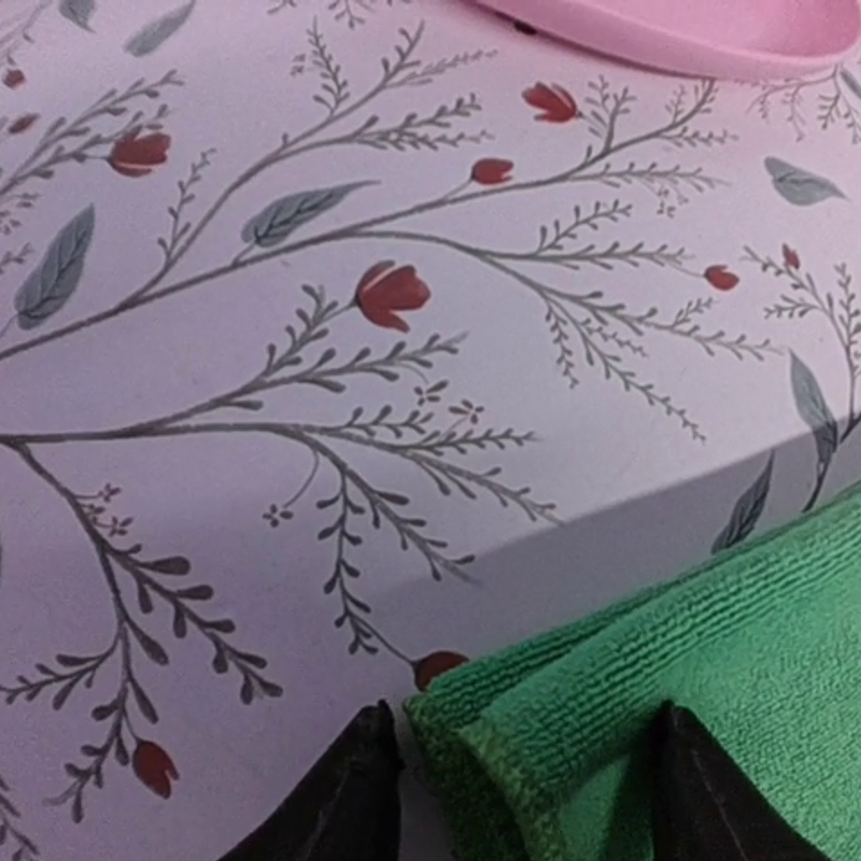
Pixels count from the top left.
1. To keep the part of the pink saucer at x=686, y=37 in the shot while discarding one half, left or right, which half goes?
left
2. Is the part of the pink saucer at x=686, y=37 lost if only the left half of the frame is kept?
yes
